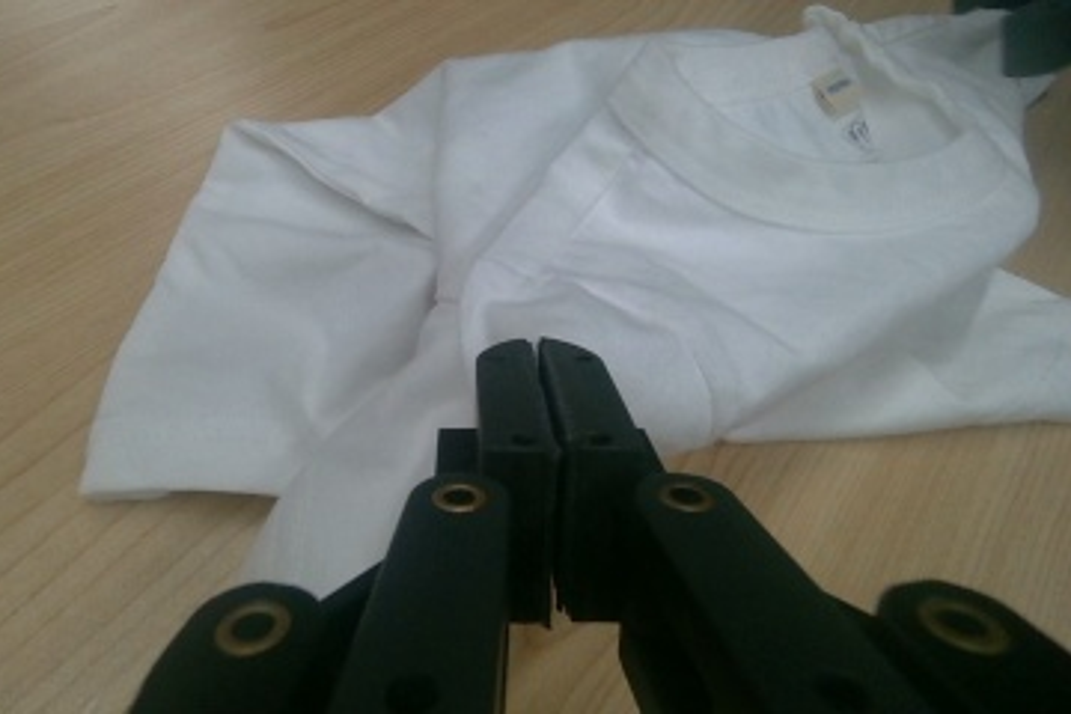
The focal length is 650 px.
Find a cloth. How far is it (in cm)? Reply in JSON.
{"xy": [718, 203], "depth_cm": 16.7}
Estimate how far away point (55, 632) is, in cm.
13.5
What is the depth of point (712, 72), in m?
0.180
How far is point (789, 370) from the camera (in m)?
0.142
